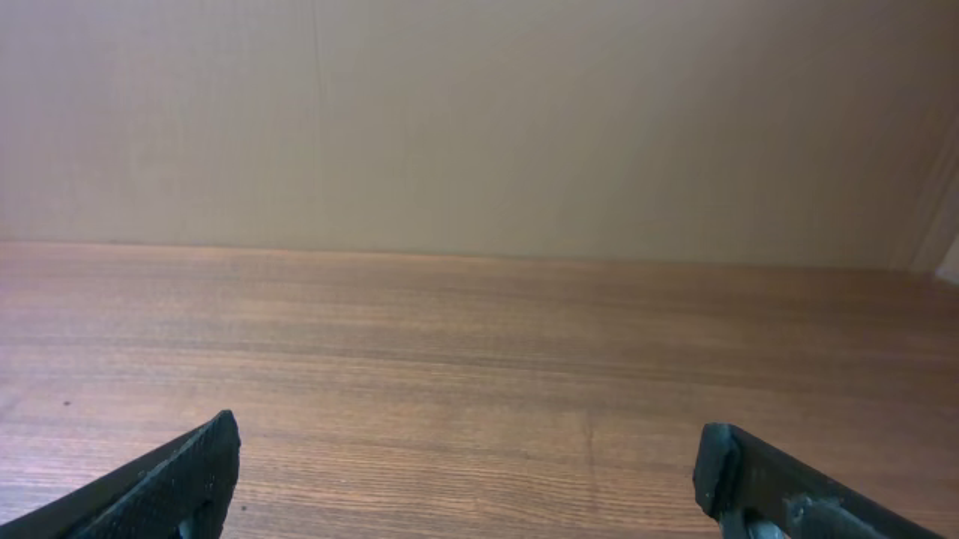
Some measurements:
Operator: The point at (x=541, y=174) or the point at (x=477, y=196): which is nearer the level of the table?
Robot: the point at (x=477, y=196)
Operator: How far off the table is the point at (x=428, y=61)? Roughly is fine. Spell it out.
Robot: twenty-three centimetres
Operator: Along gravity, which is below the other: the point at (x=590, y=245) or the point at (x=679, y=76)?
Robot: the point at (x=590, y=245)
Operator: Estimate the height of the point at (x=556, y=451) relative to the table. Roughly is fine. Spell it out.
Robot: zero centimetres
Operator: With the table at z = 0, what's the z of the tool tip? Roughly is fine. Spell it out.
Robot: nineteen centimetres
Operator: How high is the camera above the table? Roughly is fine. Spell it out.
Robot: twenty-six centimetres
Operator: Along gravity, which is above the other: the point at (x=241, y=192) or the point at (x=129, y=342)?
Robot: the point at (x=241, y=192)
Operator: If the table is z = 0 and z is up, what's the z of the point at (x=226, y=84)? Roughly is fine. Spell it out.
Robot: twenty-one centimetres
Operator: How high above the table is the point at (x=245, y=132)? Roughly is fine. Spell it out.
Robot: fifteen centimetres
